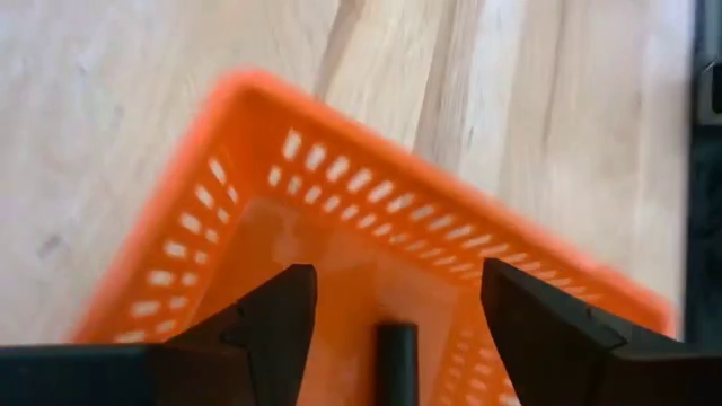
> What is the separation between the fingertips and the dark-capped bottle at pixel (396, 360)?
It measures 43 mm.
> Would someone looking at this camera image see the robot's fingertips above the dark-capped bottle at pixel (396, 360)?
Yes.
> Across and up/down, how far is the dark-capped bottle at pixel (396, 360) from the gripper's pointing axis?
It's 2 mm to the right and 42 mm down.
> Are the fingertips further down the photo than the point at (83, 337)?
No.
